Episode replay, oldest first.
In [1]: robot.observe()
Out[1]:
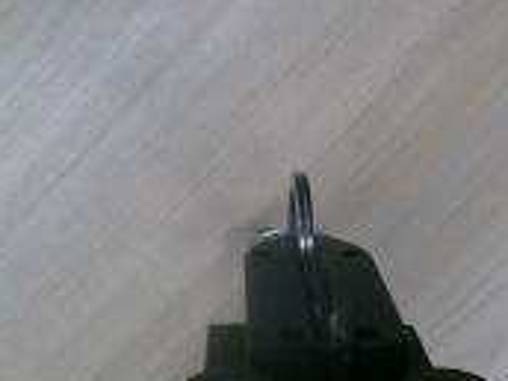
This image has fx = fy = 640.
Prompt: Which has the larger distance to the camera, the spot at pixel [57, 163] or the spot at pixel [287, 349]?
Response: the spot at pixel [57, 163]

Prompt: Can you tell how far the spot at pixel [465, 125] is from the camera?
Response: 0.179 m

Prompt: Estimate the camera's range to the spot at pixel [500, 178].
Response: 0.180 m

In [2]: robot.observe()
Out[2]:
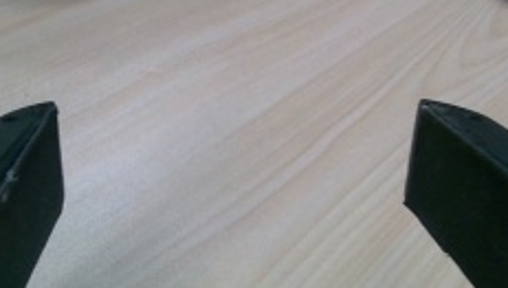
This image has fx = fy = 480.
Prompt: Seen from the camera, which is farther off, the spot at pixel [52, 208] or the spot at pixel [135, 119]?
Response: the spot at pixel [135, 119]

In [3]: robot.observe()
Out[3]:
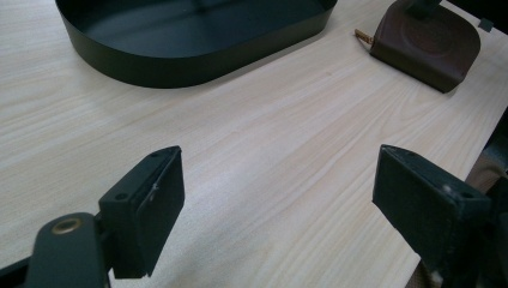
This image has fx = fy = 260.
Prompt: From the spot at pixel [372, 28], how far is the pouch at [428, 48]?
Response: 0.083 m

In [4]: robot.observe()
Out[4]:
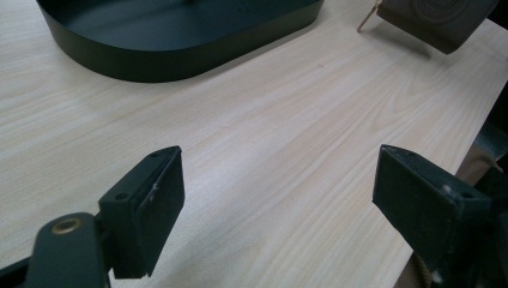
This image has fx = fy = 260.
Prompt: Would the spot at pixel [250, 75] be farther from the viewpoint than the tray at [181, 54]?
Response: yes

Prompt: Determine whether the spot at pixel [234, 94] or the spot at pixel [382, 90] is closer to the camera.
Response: the spot at pixel [234, 94]

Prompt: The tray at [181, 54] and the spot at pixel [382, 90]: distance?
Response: 0.192 m

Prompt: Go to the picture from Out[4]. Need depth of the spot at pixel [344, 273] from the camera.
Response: 0.146 m

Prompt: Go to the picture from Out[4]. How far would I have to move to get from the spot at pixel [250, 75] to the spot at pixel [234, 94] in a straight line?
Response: 0.029 m

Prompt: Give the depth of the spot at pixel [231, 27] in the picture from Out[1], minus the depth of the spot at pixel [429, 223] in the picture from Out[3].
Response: 0.101 m

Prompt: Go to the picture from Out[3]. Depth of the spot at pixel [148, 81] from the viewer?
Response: 0.192 m

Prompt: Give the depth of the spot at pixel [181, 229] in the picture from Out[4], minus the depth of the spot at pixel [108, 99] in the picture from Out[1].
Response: -0.027 m

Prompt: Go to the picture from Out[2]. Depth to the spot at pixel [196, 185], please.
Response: 0.166 m

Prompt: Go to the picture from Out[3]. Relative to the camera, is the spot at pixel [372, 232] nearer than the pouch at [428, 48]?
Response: yes

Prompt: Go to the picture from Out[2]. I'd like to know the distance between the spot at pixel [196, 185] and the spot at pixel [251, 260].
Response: 0.030 m

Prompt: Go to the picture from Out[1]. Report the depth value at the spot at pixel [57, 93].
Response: 0.166 m

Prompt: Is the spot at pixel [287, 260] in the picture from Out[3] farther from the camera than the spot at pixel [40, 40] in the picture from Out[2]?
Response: no

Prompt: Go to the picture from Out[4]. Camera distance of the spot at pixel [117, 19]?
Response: 0.223 m

